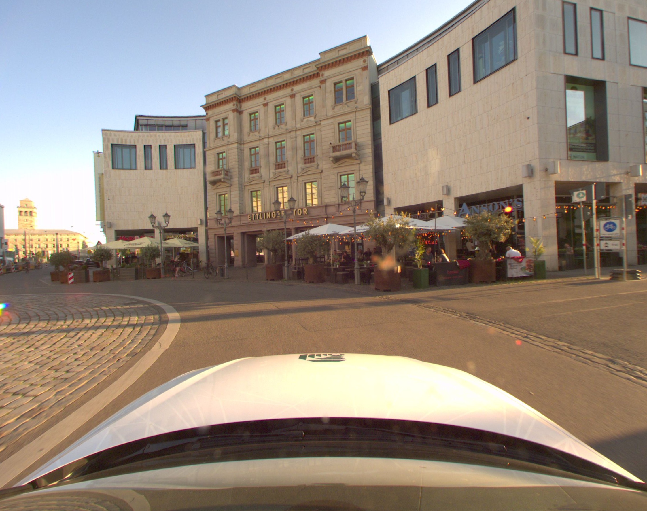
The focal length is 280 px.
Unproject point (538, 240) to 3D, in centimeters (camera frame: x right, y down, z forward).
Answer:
(851, -61, 1126)

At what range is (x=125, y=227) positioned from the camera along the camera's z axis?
27.4 m

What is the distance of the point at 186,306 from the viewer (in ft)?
26.4

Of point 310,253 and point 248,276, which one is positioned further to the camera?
point 248,276

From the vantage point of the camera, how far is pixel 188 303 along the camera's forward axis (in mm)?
8560

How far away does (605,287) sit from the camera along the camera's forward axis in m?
8.50

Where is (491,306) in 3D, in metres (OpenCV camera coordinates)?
(3.95, 1.19, 6.73)

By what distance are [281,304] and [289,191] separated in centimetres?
1806

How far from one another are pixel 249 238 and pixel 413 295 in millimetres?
20466

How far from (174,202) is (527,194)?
2900cm

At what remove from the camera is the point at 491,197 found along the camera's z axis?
17.8m

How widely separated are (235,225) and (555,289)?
2334 centimetres

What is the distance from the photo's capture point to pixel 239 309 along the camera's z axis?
727cm

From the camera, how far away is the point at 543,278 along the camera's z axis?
435 inches

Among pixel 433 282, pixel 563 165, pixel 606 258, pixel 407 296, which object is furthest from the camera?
pixel 606 258

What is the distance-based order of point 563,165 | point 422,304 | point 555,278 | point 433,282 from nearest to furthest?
point 422,304, point 433,282, point 555,278, point 563,165

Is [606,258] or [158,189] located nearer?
[606,258]

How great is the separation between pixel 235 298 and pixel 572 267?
15.2 metres

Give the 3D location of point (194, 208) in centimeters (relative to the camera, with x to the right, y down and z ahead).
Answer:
(-1330, -473, 2813)

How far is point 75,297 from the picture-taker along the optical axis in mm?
10732

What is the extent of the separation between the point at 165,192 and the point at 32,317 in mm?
23908

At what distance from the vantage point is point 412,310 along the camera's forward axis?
21.9 ft

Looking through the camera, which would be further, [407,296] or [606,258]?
[606,258]
